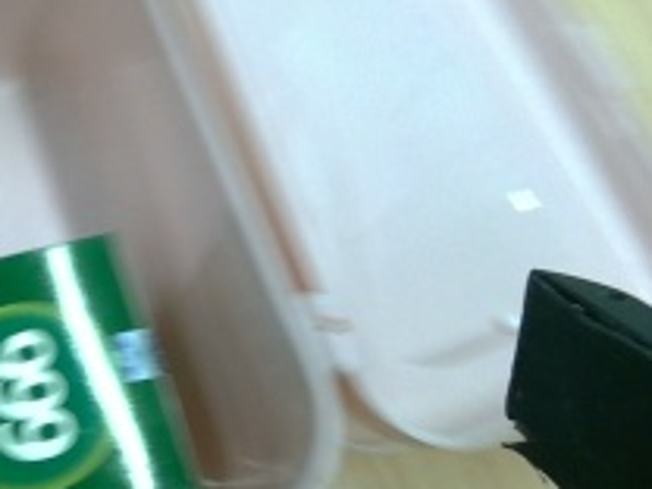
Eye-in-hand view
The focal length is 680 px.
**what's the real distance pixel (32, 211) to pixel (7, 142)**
3.9 centimeters.

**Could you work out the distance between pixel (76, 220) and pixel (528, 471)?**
22.6 centimeters.

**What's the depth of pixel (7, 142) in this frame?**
30.0 centimeters.

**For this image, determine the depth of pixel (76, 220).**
29.2 centimeters.

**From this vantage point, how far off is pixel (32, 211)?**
28.9 centimeters.

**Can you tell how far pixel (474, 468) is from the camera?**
30.6 centimeters.

